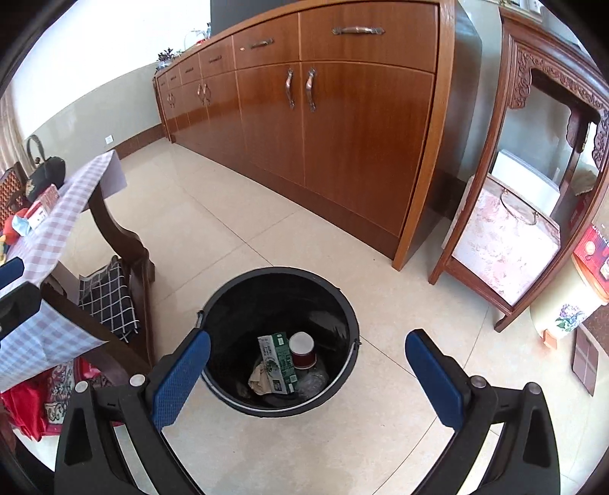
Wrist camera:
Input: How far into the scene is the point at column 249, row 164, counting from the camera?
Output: about 100.0 centimeters
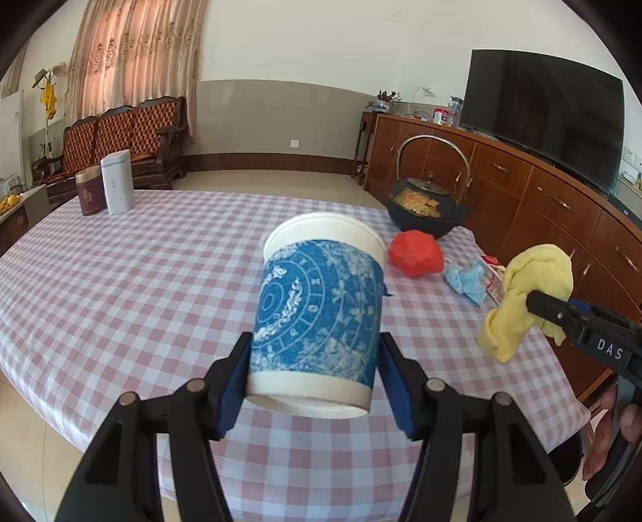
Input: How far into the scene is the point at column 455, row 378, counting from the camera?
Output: about 19.3 centimeters
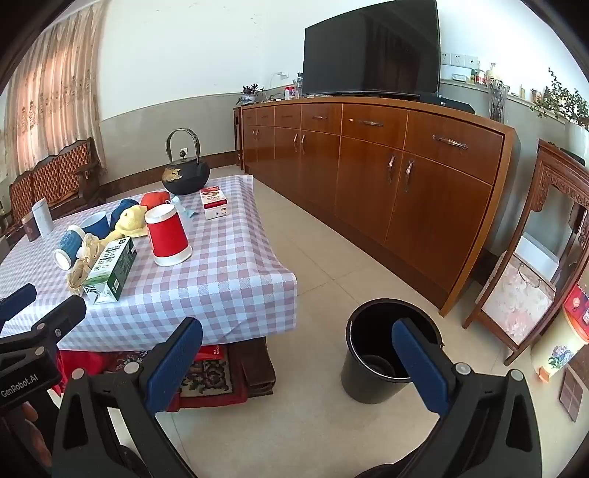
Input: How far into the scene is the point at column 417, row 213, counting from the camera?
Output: about 79.0 centimeters
